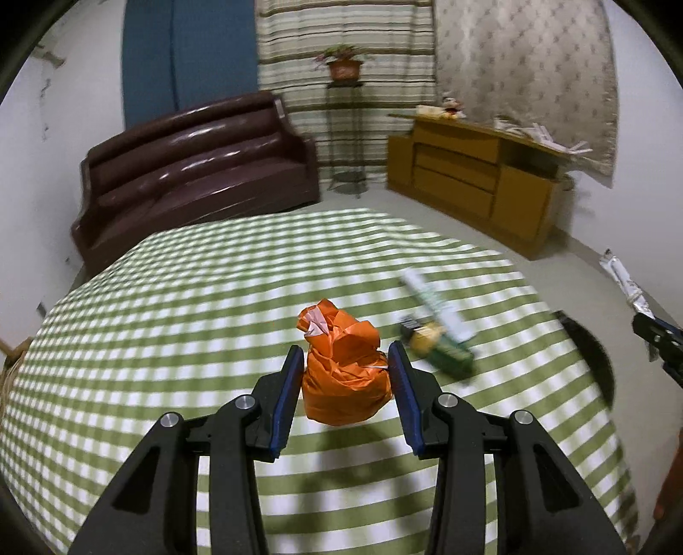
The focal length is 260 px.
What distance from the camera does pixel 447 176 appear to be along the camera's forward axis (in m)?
1.452

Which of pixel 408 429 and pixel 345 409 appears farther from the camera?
pixel 345 409

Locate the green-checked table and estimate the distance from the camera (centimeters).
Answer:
[171,342], 21.4 centimeters

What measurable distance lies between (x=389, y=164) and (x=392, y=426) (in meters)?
1.994

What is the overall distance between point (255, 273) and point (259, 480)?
223mm

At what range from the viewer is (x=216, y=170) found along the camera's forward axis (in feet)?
5.256

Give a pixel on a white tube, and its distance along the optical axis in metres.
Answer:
[436,308], 0.226 metres

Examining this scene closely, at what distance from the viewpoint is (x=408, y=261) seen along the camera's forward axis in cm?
29.5

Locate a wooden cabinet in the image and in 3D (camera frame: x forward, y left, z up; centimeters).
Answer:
[470,175], at (130.8, -72.4, 64.4)

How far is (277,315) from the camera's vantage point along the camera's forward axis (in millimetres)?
239

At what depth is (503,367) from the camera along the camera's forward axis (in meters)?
0.179

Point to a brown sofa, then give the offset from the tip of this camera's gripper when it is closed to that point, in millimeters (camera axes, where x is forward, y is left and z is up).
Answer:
(192, 171), offset (1368, 1078, 848)

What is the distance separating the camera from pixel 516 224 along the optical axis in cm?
118.9

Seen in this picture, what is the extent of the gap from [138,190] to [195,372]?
73.70 inches

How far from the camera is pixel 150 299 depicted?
0.867ft

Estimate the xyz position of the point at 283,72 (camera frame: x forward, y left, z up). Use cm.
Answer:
(158.7, 51.3, 176.1)

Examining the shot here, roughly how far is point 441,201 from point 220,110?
5.798 feet

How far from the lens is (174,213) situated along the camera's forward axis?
1.252 metres

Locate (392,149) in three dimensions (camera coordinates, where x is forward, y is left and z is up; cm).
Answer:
(173.7, -34.4, 101.2)

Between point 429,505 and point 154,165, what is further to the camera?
point 154,165

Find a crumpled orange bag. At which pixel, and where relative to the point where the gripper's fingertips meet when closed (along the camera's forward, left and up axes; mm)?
(344, 384), offset (-29, 0, -5)

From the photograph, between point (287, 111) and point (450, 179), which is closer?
point (450, 179)

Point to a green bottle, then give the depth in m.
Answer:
(444,357), 0.184 m
